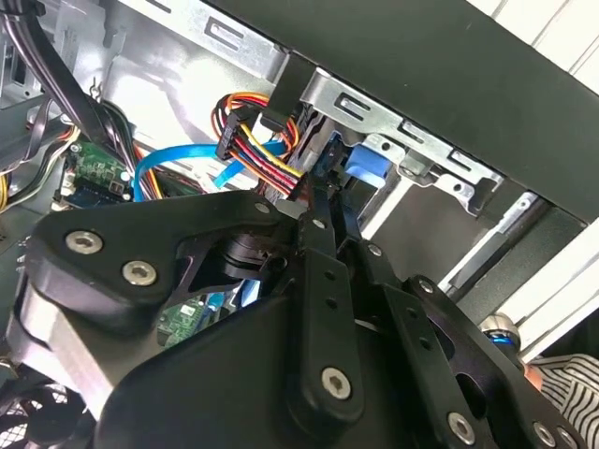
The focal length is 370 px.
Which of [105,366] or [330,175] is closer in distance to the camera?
[105,366]

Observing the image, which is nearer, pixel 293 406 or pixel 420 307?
pixel 293 406

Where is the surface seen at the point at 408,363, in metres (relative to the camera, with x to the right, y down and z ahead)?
(0.023, 0.030, 0.078)

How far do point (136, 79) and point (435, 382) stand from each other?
0.961 feet

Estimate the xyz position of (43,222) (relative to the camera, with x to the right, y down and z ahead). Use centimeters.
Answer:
(-4.8, 0.0, 6.9)

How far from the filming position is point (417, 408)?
0.228 ft

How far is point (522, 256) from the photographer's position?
15.0cm

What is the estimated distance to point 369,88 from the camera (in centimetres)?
11.7

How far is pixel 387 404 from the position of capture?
7.3cm

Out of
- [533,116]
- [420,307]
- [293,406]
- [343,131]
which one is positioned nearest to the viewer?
[293,406]

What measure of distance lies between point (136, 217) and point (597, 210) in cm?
15.8

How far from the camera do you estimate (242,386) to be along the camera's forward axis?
2.50 inches

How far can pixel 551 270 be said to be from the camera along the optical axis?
0.374m

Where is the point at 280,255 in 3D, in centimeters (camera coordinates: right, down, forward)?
(-0.5, 1.0, 11.0)

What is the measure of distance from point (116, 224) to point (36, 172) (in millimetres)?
297

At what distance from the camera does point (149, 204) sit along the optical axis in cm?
8.9

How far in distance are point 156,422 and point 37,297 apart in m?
0.034

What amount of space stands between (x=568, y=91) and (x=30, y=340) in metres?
0.160

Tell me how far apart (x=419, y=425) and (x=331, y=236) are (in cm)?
5.9

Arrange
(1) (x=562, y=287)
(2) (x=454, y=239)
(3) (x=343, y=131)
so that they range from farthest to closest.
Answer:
1. (1) (x=562, y=287)
2. (2) (x=454, y=239)
3. (3) (x=343, y=131)

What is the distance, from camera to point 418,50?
111mm

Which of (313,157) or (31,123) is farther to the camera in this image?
(31,123)

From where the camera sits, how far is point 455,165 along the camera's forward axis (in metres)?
0.136
